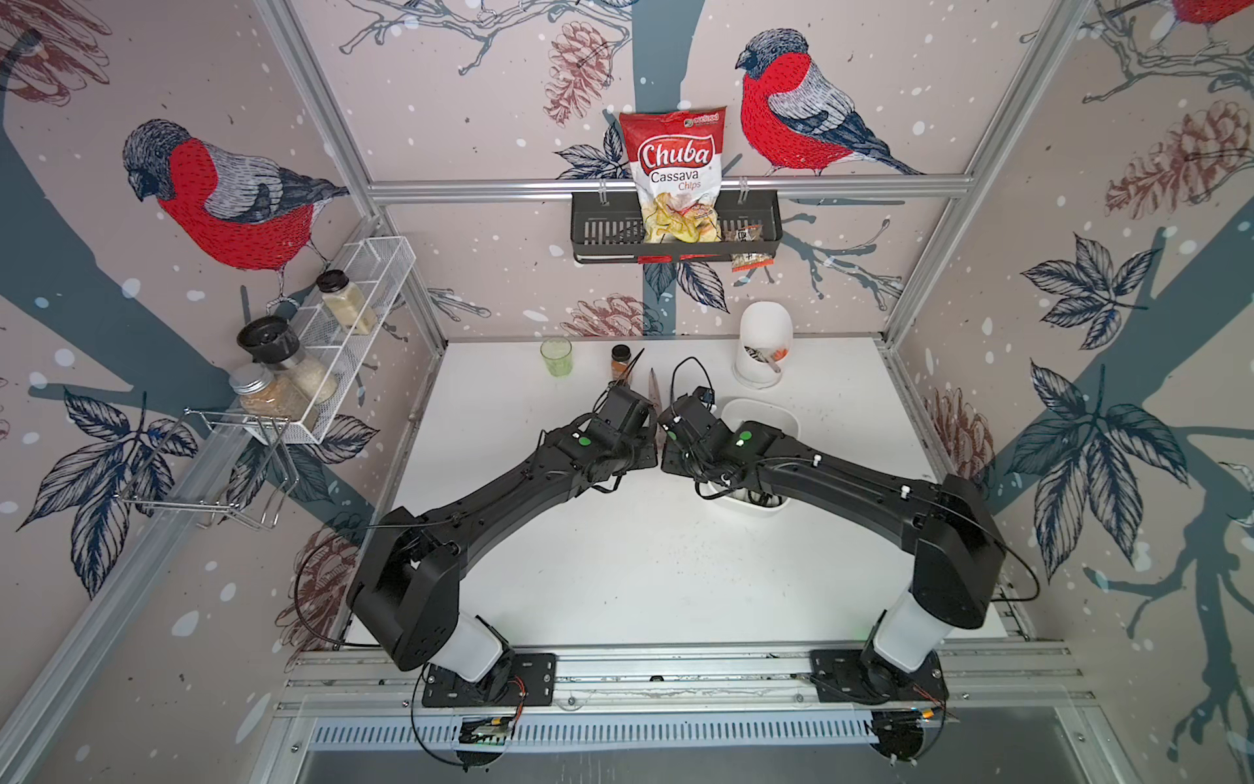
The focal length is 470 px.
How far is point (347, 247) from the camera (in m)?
0.900
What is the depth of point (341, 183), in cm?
90.1
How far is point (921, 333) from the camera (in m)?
1.185
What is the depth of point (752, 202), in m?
0.943
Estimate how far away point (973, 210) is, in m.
0.967
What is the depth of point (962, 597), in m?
0.438
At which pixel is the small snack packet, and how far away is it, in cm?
(739, 261), 91.0 cm
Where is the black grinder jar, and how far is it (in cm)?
(307, 372), 68.1 cm
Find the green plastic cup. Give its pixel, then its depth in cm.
(558, 353), 113.4 cm
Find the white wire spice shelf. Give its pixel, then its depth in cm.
(354, 292), 75.9 cm
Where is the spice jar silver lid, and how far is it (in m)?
(290, 404), 0.635 m
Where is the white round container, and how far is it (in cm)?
(767, 325), 107.4 cm
